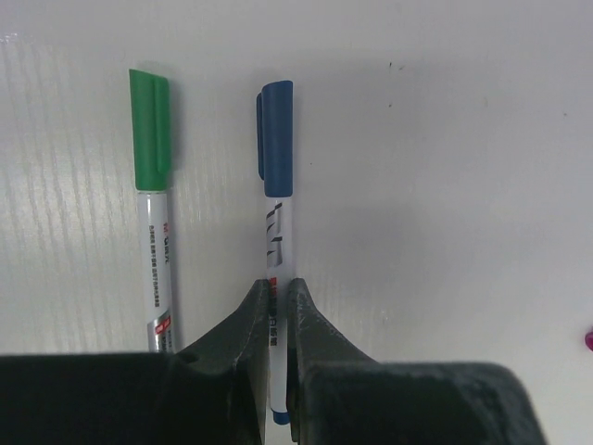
Which is further off, pixel <397, 119> or pixel <85, 255>?
pixel <397, 119>
which is nearer, pixel <47, 69> or pixel <370, 186>
pixel <47, 69>
In this picture, how far from the camera is pixel <54, 327>? Say it as you would aloud.
five inches
distance pixel <370, 186> and pixel <54, 327>
Say it as you would aloud.
five inches
what depth is pixel <167, 34> at
Say it as you would aloud.
five inches
